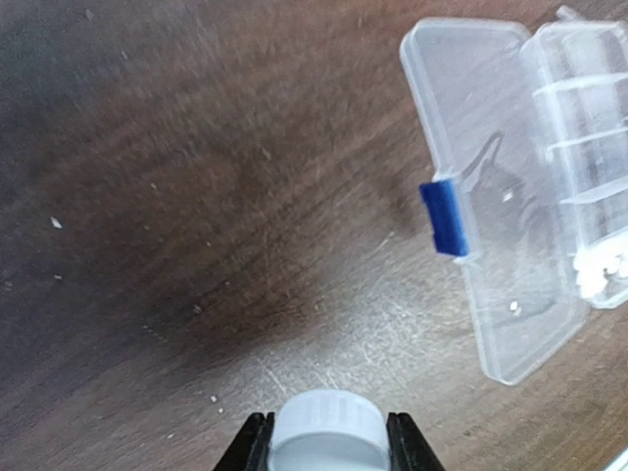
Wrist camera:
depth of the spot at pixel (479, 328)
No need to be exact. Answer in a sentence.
Relative to the camera, the spot at pixel (479, 328) sits at a depth of 15 cm.
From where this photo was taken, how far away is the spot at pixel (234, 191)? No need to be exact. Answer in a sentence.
The distance from the camera to the spot at pixel (234, 191) comes out to 14 cm.
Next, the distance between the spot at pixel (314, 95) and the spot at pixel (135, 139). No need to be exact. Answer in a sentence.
The direct distance between the spot at pixel (314, 95) and the spot at pixel (135, 139) works out to 7 cm.
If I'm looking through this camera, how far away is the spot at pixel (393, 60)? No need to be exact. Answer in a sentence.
The camera depth at the spot at pixel (393, 60) is 14 cm.
